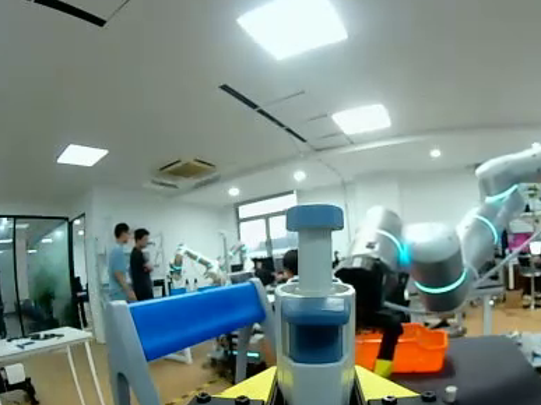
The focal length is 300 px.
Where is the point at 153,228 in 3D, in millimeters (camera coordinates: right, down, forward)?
(-2141, 392, 5103)

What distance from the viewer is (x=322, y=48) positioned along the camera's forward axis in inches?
83.94

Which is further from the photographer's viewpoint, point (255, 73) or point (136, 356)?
point (255, 73)

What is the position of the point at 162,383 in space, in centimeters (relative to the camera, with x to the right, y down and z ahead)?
(-109.3, 163.4, 230.4)

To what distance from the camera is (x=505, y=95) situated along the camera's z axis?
8.002 feet

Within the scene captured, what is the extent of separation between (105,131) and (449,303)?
3.447 m

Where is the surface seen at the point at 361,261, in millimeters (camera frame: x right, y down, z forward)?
(122, 79, 380)

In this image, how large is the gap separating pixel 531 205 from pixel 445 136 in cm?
200.9

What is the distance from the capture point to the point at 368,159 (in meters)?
4.616

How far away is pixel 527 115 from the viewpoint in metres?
2.698

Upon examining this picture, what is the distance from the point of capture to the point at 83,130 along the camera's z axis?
2738 millimetres

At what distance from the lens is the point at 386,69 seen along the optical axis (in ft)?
7.788

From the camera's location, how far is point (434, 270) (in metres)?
0.412

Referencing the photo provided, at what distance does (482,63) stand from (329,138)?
2.306 m

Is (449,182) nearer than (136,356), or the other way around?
(136,356)

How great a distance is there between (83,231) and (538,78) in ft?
22.827

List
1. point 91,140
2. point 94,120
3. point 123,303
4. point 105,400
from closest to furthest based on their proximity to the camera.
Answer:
point 123,303 < point 105,400 < point 94,120 < point 91,140

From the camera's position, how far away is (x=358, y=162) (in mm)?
4753

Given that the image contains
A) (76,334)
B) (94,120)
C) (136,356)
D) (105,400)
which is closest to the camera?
(136,356)

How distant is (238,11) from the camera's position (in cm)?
168.9

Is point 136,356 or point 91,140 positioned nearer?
point 136,356

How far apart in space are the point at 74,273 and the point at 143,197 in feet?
6.850

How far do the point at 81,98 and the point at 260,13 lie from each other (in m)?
1.732
